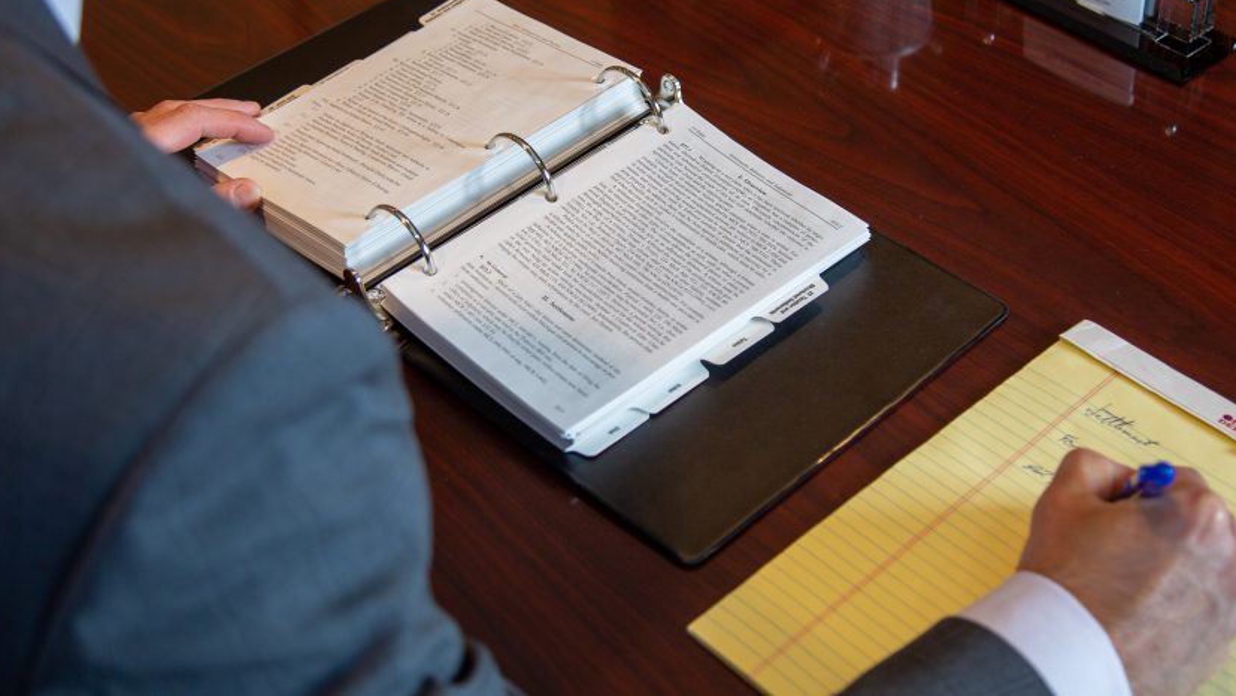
Operator: The black three-ring binder is how far from the camera? Give it in m. Reply in plain English.
Robot: The distance between the camera and the black three-ring binder comes out to 1.15 metres.
Operator: How much is the distance from the black three-ring binder at (741, 398) to the acrylic business card holder at (1144, 42)? Give it in m. Reply in plain English.
Robot: The direct distance between the black three-ring binder at (741, 398) and the acrylic business card holder at (1144, 42) works out to 0.34 metres.
Operator: Estimate the distance between the camera and the open binder page at (626, 278). Give it in m. Reply in plain English.
Robot: From the lens, the open binder page at (626, 278) is about 1.19 metres away.
Operator: Depth reading at the acrylic business card holder at (1144, 42)? Give it in m. Reply in plain English.
Robot: The acrylic business card holder at (1144, 42) appears at a camera distance of 1.33 metres.
Operator: From the camera's point of view, is the surface at (762, 41) or the surface at (250, 468) farther away? Reply in plain English.
Robot: Of the surface at (250, 468) and the surface at (762, 41), the more remote from the camera is the surface at (762, 41).
Operator: How far back from the lens is the surface at (711, 12)? Give it in m. Reply in plain English.
Robot: In camera coordinates, the surface at (711, 12) has a depth of 1.40 metres.
